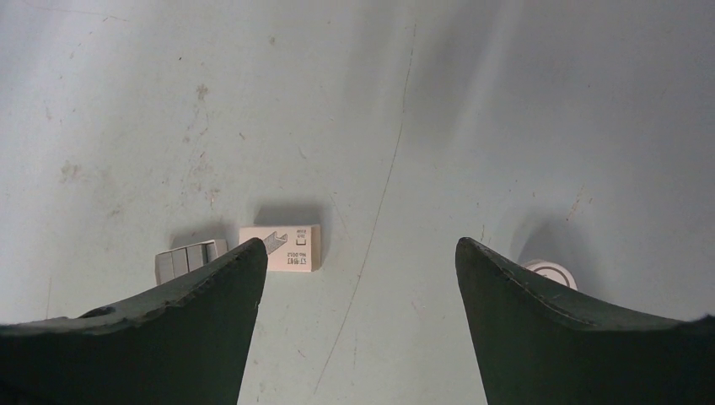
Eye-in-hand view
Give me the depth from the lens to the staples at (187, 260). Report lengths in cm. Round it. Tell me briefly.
Somewhere near 26 centimeters.
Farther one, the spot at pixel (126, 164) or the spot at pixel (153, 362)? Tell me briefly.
The farther one is the spot at pixel (126, 164).
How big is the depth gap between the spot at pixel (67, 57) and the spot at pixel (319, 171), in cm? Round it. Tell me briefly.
About 8 centimeters.
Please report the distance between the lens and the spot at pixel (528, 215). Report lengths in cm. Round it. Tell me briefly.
22 centimeters, roughly.
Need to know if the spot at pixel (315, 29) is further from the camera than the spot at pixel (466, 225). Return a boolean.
true
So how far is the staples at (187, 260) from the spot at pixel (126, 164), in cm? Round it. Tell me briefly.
I'd say 11 centimeters.
